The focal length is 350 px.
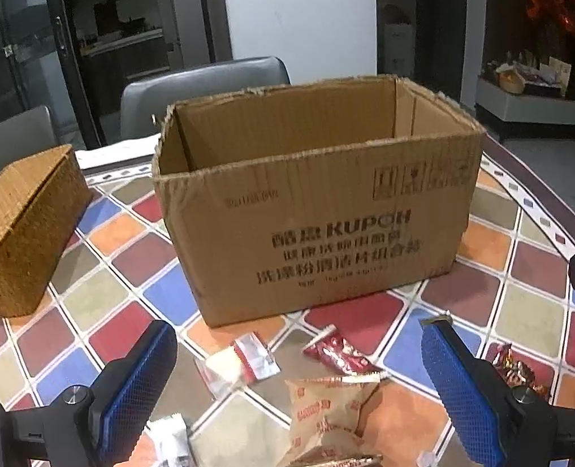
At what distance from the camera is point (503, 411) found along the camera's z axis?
0.064 meters

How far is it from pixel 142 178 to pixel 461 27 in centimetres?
275.2

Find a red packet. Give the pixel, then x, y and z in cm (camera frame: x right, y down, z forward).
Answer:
[340, 352], at (3.8, 8.7, 24.1)

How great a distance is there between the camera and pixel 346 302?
0.981 ft

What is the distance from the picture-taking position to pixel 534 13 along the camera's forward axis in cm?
160.0

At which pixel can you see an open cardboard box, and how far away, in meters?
(320, 208), 0.224 meters

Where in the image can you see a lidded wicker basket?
(12, 236)

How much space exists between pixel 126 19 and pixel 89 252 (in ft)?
11.778

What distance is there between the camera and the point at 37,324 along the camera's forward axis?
30.0 centimetres

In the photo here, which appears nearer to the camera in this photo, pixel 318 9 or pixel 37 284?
pixel 37 284

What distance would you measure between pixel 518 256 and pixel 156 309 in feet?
1.231

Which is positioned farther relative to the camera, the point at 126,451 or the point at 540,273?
the point at 540,273

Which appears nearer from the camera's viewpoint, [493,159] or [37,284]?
[37,284]

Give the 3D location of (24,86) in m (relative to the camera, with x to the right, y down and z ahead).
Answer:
(-1.307, -0.714, 1.236)

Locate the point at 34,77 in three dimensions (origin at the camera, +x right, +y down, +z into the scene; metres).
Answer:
(-1.232, -0.746, 1.224)

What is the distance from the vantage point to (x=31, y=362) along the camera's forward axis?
0.262 m

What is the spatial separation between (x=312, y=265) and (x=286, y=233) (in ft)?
0.129

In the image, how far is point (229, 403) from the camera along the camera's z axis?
9.23 inches

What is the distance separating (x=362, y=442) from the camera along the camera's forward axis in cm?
17.9

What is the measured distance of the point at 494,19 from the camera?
1.760 m
